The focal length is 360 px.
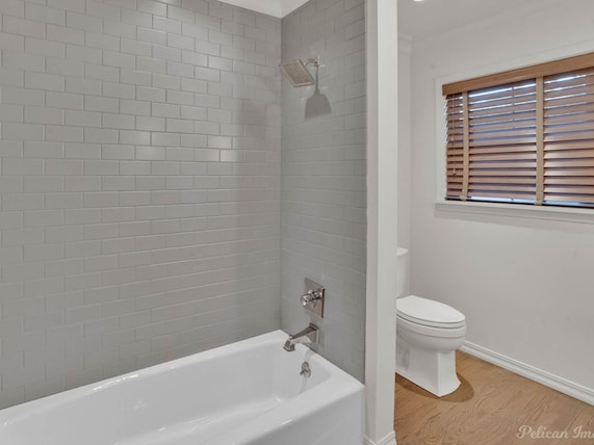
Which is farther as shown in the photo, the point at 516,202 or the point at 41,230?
the point at 516,202

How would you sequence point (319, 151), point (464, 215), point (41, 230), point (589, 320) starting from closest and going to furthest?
point (41, 230), point (319, 151), point (589, 320), point (464, 215)

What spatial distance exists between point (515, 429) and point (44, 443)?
92.2 inches

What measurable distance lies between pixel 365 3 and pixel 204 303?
5.54ft

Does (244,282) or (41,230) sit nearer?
(41,230)

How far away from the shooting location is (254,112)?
2107 millimetres

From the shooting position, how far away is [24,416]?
1.48 metres

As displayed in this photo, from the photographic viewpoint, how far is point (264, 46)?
6.96ft

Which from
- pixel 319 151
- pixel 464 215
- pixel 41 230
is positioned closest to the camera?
pixel 41 230

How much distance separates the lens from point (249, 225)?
213cm

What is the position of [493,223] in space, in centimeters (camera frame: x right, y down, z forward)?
(150, 0, 275)

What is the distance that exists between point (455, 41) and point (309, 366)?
2.73m

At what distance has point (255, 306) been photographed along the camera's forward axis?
219 cm

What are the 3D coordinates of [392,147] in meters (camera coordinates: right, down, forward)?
(0.44, -0.34, 1.65)

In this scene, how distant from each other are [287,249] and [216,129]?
0.80 meters

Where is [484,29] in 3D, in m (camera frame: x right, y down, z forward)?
(1.41, -1.46, 2.73)

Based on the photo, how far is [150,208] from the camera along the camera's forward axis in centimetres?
182

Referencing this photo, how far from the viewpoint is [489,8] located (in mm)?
2605

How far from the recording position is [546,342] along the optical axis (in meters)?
2.48

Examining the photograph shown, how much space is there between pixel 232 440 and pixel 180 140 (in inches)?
54.3

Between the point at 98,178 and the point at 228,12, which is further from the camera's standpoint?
the point at 228,12

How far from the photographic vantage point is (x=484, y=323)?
284cm

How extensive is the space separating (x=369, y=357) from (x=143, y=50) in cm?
181
